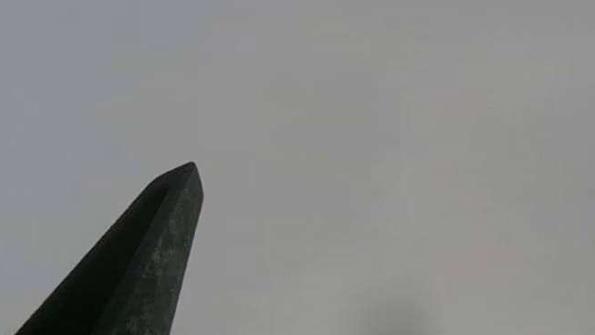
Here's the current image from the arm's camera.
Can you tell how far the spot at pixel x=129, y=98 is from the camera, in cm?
The spot at pixel x=129, y=98 sits about 32.6 cm away.
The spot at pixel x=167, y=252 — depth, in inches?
Approximately 4.2 in.
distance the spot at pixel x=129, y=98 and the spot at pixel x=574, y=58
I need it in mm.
They're about 236 mm apart.
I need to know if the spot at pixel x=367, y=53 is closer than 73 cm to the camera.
Yes
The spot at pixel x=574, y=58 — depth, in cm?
The camera is 29.0 cm from the spot at pixel x=574, y=58.
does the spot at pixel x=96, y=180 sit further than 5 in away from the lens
Yes
